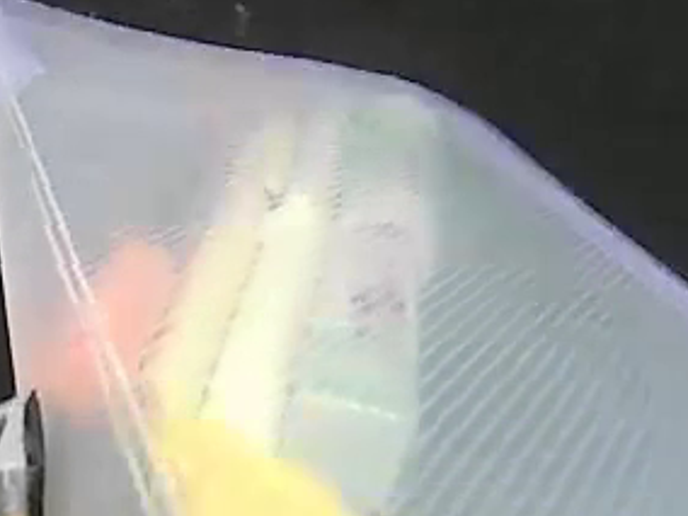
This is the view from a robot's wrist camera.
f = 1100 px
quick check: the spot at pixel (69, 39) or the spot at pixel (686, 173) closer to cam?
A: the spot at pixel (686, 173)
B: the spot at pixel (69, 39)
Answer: B
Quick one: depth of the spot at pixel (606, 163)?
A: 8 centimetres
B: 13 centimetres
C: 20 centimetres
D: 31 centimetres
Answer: D
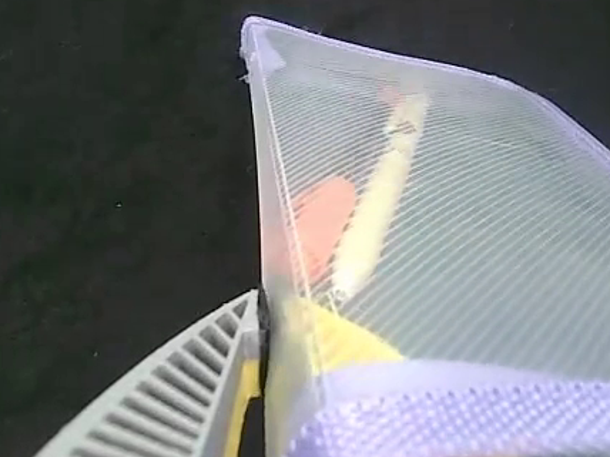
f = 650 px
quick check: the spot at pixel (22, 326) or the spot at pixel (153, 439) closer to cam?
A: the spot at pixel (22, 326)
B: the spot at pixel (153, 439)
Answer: B
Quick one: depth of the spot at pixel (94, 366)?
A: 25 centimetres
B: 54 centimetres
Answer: A
